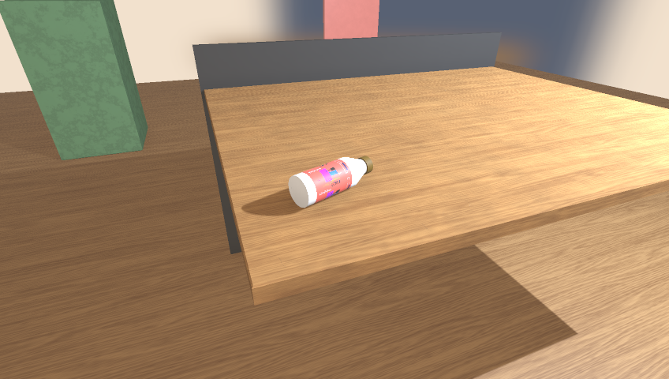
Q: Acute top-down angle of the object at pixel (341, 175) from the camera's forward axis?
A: 49 degrees
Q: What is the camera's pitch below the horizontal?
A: 29 degrees
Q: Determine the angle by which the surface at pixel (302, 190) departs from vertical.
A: 1 degree
